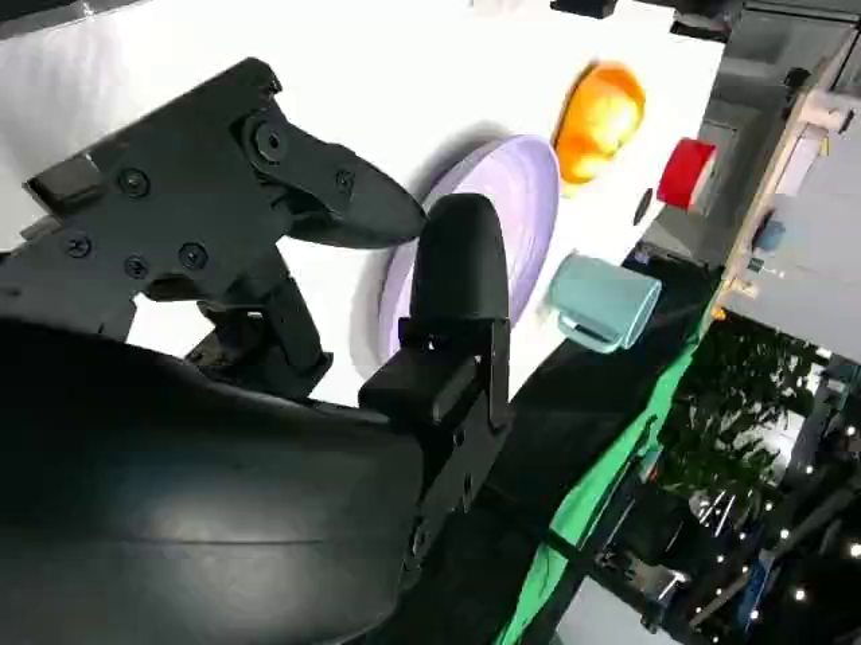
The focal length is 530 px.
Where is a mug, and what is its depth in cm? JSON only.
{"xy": [606, 303], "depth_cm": 52.9}
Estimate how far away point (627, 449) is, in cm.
100.9
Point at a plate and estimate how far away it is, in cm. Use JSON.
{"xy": [518, 202], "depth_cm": 39.2}
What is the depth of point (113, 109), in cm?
15.5
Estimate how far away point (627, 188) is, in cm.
62.7
